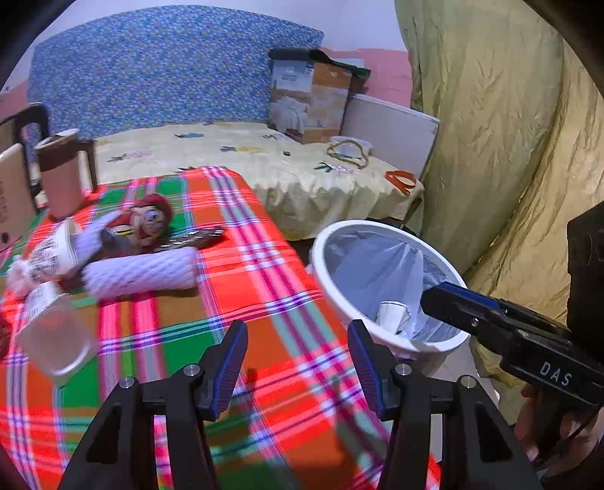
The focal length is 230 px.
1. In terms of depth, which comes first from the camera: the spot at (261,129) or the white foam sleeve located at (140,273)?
The white foam sleeve located at (140,273) sits closer.
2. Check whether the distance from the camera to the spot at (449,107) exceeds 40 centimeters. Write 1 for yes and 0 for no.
1
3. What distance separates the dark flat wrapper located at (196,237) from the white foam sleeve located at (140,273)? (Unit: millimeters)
Close to 87 millimeters.
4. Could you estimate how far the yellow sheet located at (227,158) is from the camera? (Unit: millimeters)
Estimated at 721 millimeters.
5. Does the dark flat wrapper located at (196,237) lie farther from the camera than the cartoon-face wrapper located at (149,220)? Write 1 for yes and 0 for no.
1
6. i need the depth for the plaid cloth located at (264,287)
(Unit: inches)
It's about 8.7 inches away.
